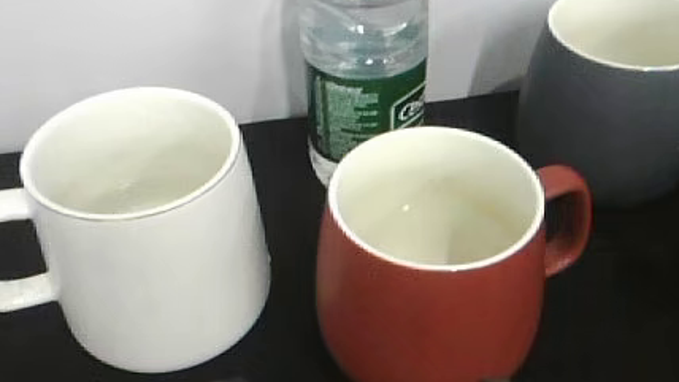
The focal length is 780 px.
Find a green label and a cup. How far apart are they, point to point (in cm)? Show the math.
Green label: pixel (351, 111), depth ≈ 34.4 cm
Cup: pixel (137, 195), depth ≈ 32.4 cm
Difference across the image ≈ 9.7 cm
Depth difference = 34.4 - 32.4 = 2.0 cm
Straight-line distance = sqrt(difference across the image^2 + depth difference^2) = sqrt(9.7^2 + 2.0^2) = 9.9 cm
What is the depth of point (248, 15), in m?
0.391
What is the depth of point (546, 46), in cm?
35.4
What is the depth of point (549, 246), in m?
0.336
